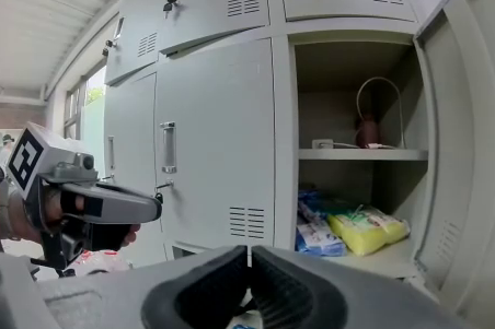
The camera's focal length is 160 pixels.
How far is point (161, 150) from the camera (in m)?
0.345
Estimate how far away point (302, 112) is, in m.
0.636
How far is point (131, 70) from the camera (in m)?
0.390
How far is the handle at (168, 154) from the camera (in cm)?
34.5
